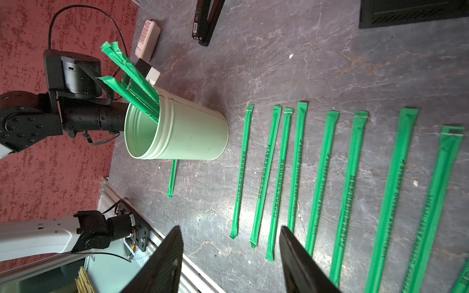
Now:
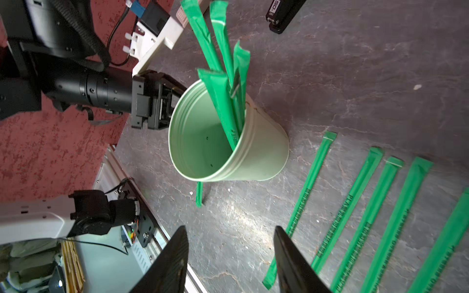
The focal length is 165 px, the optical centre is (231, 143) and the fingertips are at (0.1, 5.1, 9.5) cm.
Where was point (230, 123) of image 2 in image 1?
[142, 106]
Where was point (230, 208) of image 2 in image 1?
[199, 189]
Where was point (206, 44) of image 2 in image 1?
[123, 66]
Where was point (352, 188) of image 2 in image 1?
[269, 139]
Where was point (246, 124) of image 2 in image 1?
[162, 108]
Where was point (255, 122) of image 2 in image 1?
[172, 107]
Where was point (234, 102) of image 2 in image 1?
[131, 92]
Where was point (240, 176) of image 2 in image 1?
[186, 154]
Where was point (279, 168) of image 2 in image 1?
[224, 144]
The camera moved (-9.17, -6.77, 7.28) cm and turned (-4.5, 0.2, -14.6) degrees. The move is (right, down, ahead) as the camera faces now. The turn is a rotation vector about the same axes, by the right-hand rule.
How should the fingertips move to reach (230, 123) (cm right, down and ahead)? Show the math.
Same point in image 1: (142, 106)
Lens distortion: small
Corrected for the turn = (142, 106) rotated by (4.5, -0.2, 14.6) degrees = (153, 70)
Shift in x = 153 − 230 = -77 px
Pixels from centre = 153 − 231 = -78 px
Depth = (focal length × move right − pixels from centre × move ahead) / shift = (165 × (-9.17) − (-78) × 7.28) / (-77) = (-1513.05 − (-567.84)) / (-77) = -945.21 / (-77) = 12.3 cm
Right of the camera = (x − centre x) × depth / focal length = (230 − 231) × 12.3 / 165 = -0.1 cm
Down from the camera = (y − centre y) × depth / focal length = (123 − 143) × 12.3 / 165 = -1.5 cm
From the fingertips = (right, down, depth) − fingertips = (-0.1, -1.5, 12.3) − (0.1, 5.1, 9.5) = (-0.2, -6.6, 2.8) cm
Between the fingers? no
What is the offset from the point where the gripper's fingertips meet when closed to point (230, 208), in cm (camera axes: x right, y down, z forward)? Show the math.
Same point in image 1: (199, 189)
Lens distortion: small
Corrected for the turn = (199, 189) rotated by (4.5, -0.2, 14.6) degrees = (190, 166)
Shift in y = 166 − 208 = -42 px
Pixels from centre = 166 − 143 = 23 px
Depth = (focal length × move down − pixels from centre × move ahead) / shift = (165 × (-6.77) − 23 × 7.28) / (-42) = (-1117.05 − 167.44) / (-42) = -1284.49 / (-42) = 30.6 cm
Right of the camera ≈ -0.1 cm
Down from the camera ≈ 11.2 cm
From the fingertips = (right, down, depth) − fingertips = (-0.1, 11.2, 30.6) − (0.1, 5.1, 9.5) = (-0.2, 6.1, 21.1) cm
Between the fingers? no
